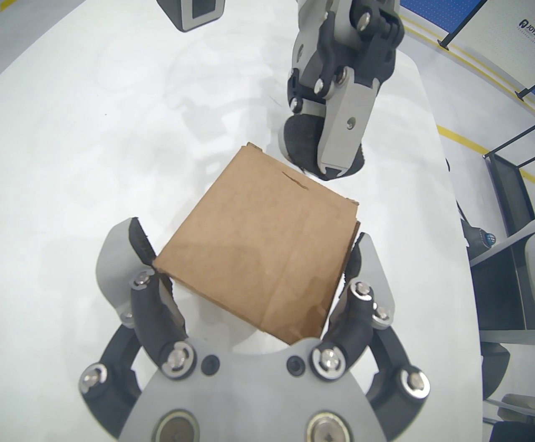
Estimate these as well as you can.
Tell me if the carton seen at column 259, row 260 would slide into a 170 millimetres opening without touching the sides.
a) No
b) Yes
b
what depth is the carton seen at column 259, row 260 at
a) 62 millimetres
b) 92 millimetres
b
